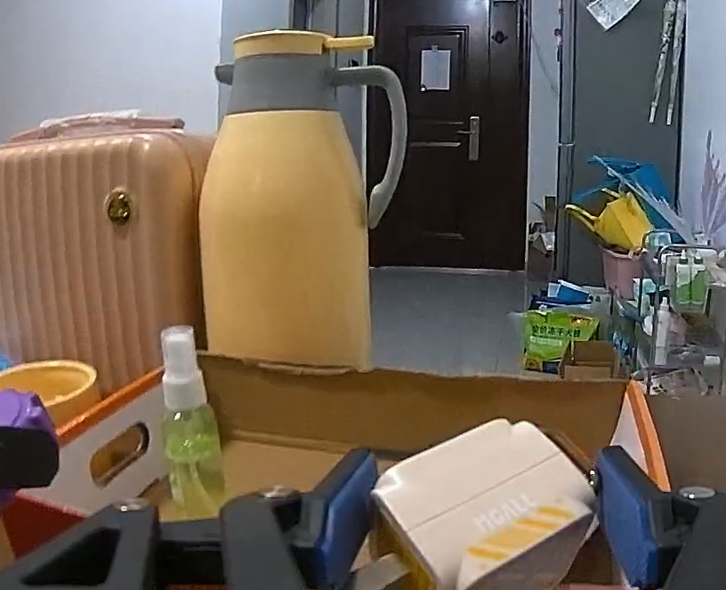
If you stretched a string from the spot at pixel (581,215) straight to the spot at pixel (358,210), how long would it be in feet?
7.8ft
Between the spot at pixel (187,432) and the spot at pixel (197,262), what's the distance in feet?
0.7ft
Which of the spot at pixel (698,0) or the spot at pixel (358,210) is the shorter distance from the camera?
the spot at pixel (358,210)
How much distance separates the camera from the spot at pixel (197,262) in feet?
1.8ft
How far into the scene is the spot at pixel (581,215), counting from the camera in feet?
8.8ft
